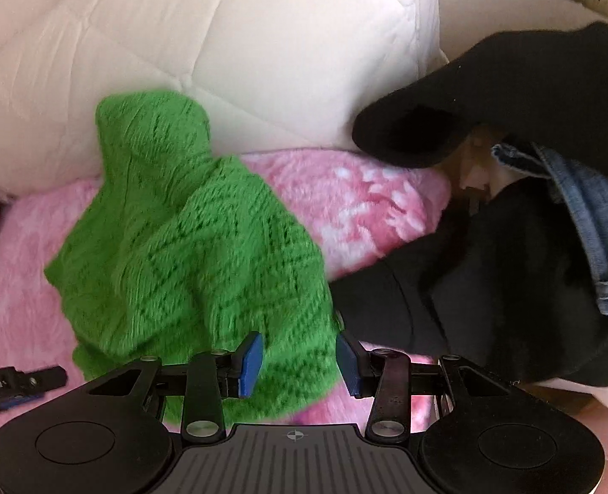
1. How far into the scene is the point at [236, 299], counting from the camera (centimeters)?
I'd estimate 19.8 cm.
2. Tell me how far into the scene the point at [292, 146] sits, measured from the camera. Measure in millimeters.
Approximately 312 mm.
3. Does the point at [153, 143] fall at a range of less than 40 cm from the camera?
Yep
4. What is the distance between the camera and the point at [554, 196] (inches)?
I'd say 7.1 in.
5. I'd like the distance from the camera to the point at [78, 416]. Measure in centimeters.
4.8 cm.
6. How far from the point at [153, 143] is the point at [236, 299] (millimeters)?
Straight line: 147 mm.
